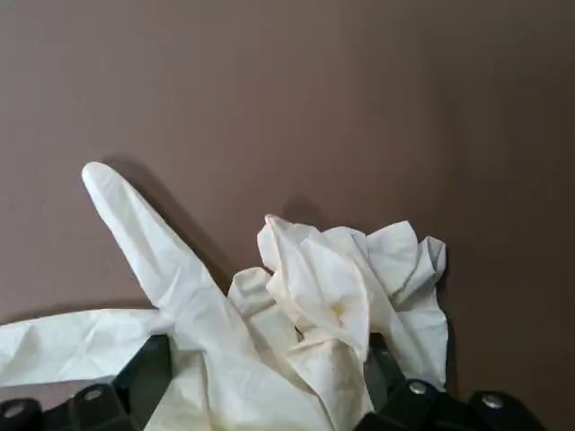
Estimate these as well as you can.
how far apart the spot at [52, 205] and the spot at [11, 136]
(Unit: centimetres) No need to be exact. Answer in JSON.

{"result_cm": 3}

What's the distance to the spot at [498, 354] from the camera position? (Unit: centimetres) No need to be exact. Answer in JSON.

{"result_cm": 18}

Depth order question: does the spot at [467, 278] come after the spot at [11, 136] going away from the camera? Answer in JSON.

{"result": true}

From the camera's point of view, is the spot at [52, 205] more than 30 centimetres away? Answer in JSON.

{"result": false}

